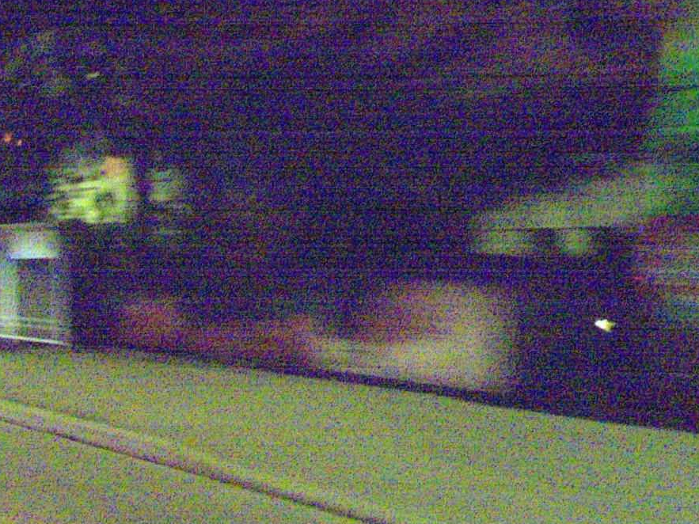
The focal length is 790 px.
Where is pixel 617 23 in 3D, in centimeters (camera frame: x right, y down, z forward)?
(217, -189, 654)

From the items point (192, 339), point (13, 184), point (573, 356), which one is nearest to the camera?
point (573, 356)

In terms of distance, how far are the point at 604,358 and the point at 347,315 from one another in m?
3.00

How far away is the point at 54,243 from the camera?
9586 millimetres

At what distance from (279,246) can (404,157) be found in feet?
5.77

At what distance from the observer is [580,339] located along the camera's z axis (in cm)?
827

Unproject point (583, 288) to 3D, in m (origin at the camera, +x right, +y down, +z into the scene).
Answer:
(2.38, 0.25, 8.36)

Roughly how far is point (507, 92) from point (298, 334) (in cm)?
336

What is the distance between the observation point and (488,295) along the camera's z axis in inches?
273

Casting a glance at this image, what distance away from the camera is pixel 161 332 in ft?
31.6

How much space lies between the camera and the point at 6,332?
409 inches

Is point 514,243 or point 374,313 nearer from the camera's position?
point 374,313

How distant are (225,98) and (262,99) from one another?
0.94 meters

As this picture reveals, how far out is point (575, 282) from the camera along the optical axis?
821cm

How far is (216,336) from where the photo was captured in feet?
29.7

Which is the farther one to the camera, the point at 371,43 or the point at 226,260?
the point at 226,260

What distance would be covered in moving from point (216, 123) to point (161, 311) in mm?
2511

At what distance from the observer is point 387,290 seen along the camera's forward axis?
757cm

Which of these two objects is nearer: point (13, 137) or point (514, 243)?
point (13, 137)

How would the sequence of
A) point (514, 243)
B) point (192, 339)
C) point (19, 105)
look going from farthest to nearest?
point (514, 243), point (19, 105), point (192, 339)

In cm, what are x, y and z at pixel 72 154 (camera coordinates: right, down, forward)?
(-403, -152, 1116)

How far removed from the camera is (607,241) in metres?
12.3

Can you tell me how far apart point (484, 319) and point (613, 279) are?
103 inches
